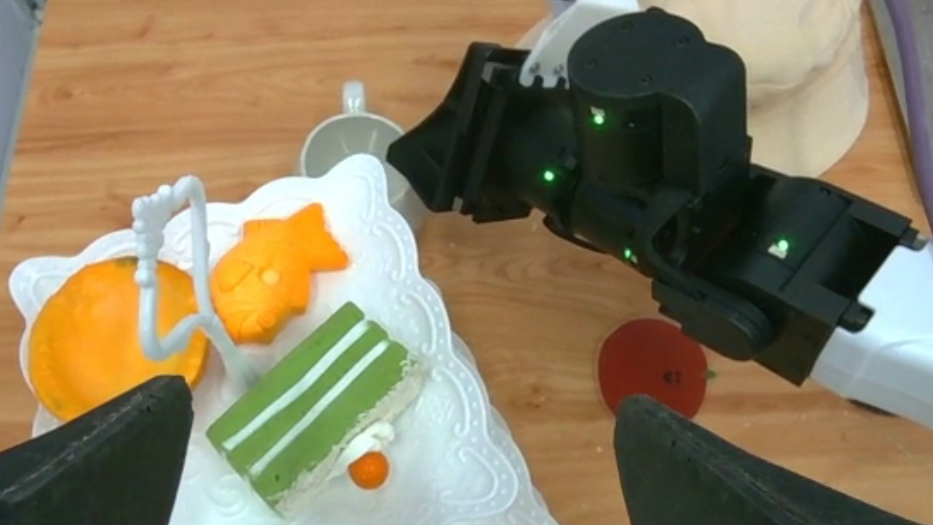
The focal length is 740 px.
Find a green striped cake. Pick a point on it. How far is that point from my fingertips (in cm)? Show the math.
Where the fingertips would meet: at (400, 405), depth ~ 14.9 cm
Green striped cake: at (343, 383), depth ~ 24.5 cm
Forward = object depth - fingertip depth = 24.5 - 14.9 = 9.6 cm
Right of the fingertips ~ -1.9 cm
Down from the fingertips ~ 0.5 cm
Distance = sqrt(forward**2 + right**2 + down**2) = sqrt(9.6**2 + (-1.9)**2 + 0.5**2) = 9.8 cm
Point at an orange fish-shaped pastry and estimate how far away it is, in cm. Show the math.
Pixel: (287, 249)
Edges: (243, 238), (308, 304)
Apparent size = sqrt((308 - 243)**2 + (304 - 238)**2) = 93 px
Actual size ~ 3.4 cm
Distance from the camera = focal length * actual size / apparent size = 740 * 3.4 / 93 = 27.1 cm
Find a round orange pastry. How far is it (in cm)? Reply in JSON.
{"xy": [90, 364], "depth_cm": 24.9}
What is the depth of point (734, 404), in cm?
51.1
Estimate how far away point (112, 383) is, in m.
0.244
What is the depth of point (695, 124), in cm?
29.5
